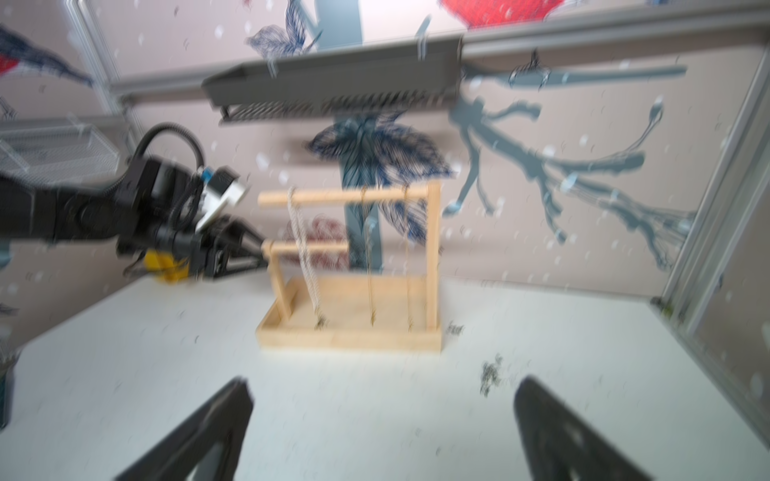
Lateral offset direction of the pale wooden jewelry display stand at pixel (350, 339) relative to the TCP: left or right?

Left

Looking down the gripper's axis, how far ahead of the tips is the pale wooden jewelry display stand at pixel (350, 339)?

Approx. 0.257 meters

